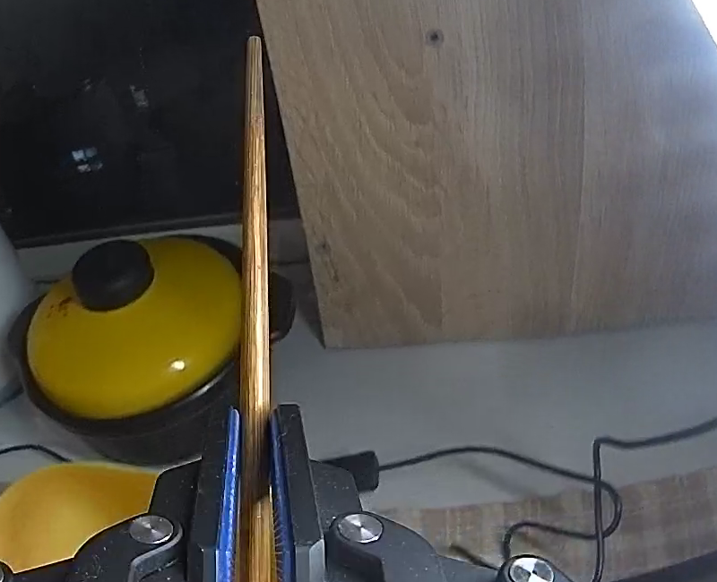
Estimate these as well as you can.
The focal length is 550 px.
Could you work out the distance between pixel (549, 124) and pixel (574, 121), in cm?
1.6 centimeters
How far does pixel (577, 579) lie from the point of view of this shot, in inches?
9.8 inches
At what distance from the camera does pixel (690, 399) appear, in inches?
12.6 inches
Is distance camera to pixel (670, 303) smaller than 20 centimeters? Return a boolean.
False
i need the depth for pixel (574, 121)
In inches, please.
11.4 inches
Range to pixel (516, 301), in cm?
36.4 centimeters
